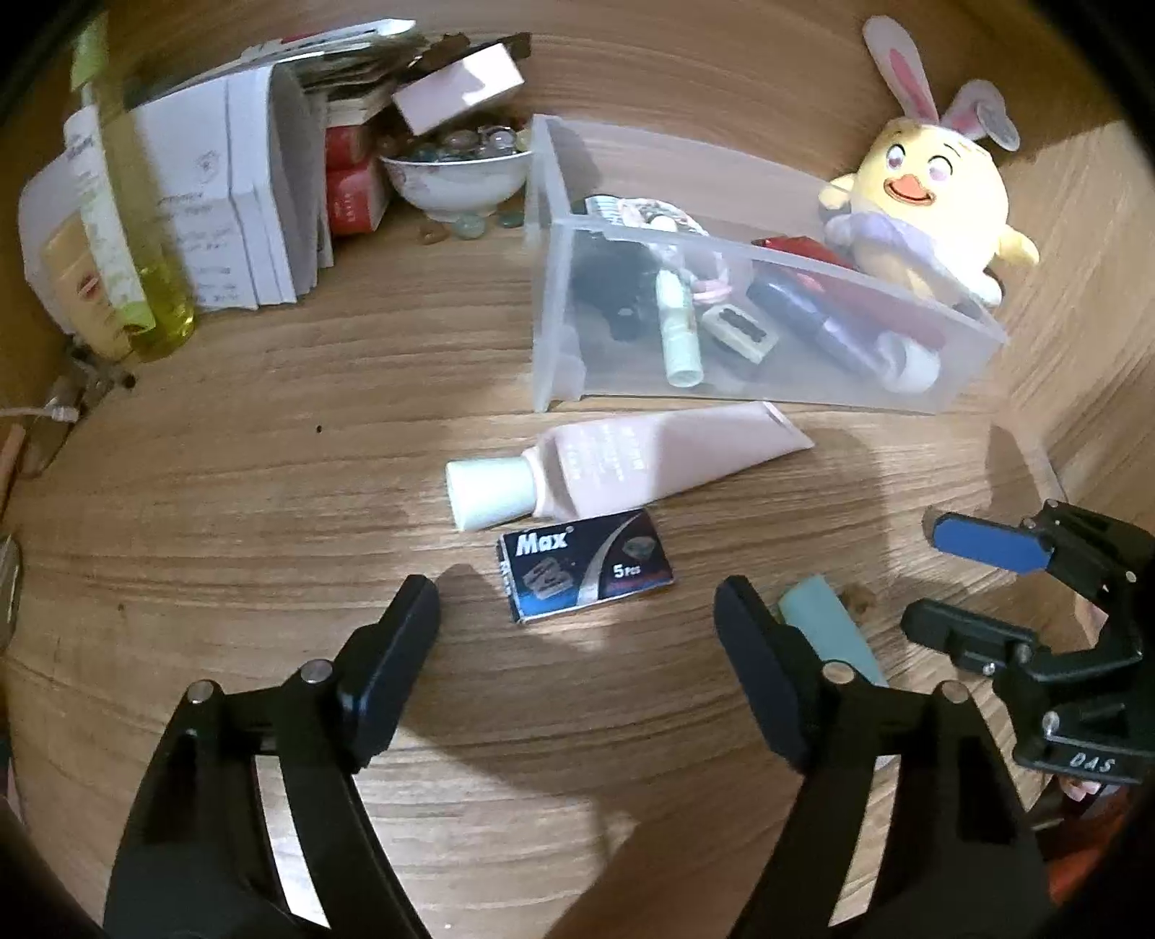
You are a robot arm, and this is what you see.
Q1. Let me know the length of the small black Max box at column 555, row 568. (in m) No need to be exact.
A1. approximately 0.05 m

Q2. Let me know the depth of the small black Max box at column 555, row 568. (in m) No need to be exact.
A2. approximately 0.13 m

